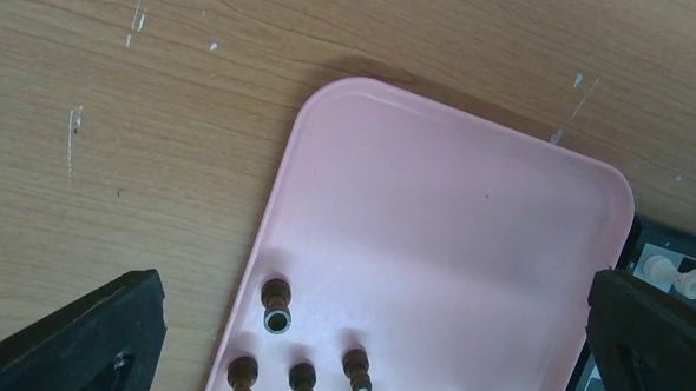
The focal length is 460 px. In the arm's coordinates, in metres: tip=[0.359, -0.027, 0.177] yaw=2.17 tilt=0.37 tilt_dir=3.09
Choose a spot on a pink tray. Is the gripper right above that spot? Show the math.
Pink tray: at (439, 239)
Spot straight below the gripper: (307, 157)
Offset right in the image ≈ 0.077 m
Offset up in the image ≈ -0.054 m
Image right, in the arm's axes = (cos(yaw), sin(yaw)) = (cos(2.17), sin(2.17)) = (-0.564, 0.826)
Image up, in the arm's axes = (-sin(yaw), cos(yaw)) = (-0.826, -0.564)
Move = offset right × image right + offset up × image up = 0.077 × (-0.564, 0.826) + (-0.054) × (-0.826, -0.564) = (0.001, 0.094) m
Goal = tip + move = (0.359, -0.027) + (0.001, 0.094) = (0.360, 0.067) m
Distance to move = √(0.001² + 0.094²) = 0.094 m
Lined up (within 0.02 m)? 0.094 ≥ 0.02, so no
